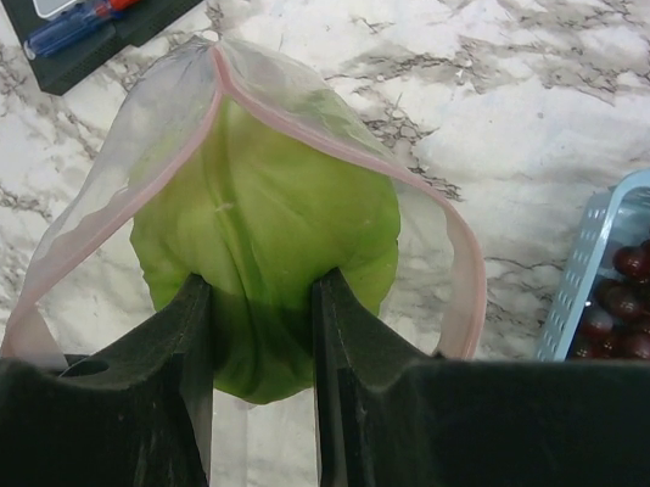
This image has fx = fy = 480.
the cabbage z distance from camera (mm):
121
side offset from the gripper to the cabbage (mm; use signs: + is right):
-2
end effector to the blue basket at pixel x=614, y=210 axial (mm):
88
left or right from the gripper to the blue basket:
right
